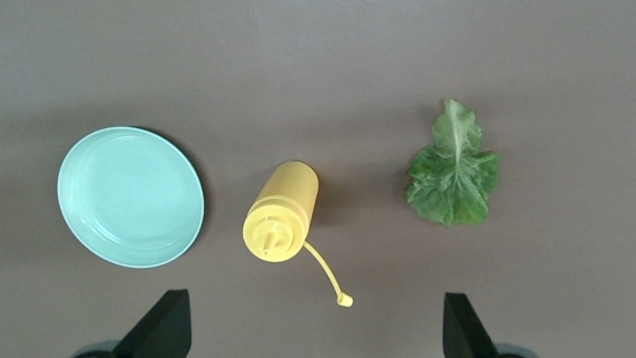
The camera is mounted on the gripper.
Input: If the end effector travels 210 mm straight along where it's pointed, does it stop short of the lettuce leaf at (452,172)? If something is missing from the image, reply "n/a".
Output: Yes.
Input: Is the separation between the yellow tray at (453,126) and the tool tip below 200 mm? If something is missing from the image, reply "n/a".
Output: n/a
